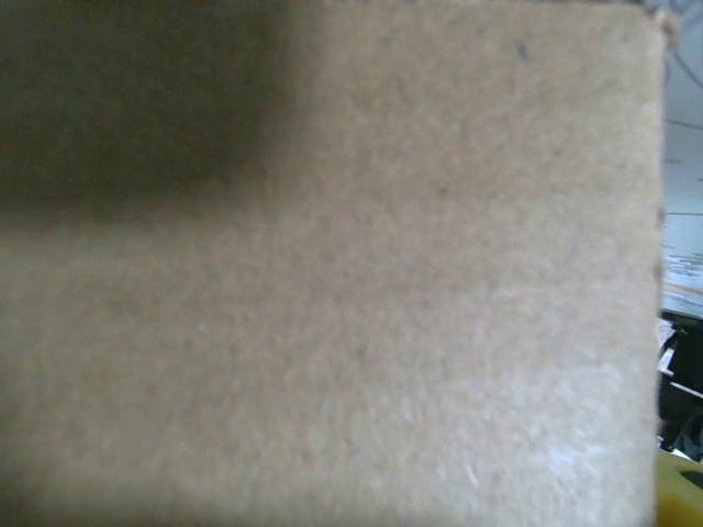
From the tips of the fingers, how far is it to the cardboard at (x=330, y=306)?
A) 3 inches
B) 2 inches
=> B
